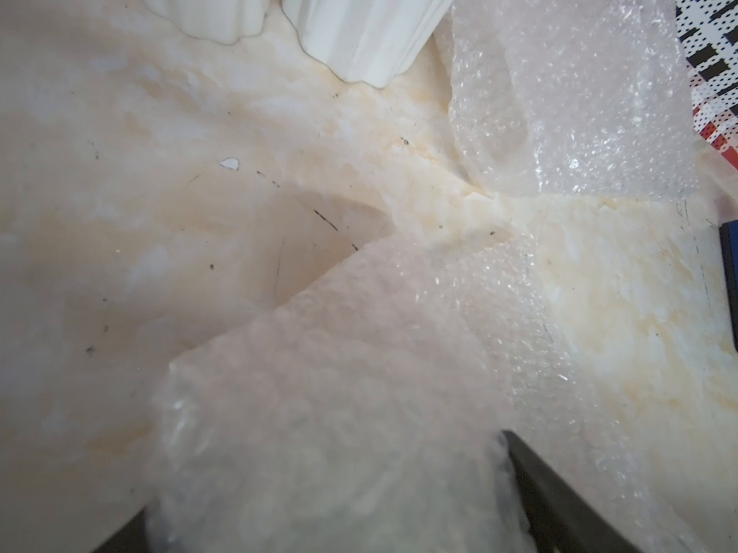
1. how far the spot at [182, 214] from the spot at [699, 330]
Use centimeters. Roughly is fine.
42
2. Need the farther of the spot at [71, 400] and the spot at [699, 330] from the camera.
spot at [699, 330]
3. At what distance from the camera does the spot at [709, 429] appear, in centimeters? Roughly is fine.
26
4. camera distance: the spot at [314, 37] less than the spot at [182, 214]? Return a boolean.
false
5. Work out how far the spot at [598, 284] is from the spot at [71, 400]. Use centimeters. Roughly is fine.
30
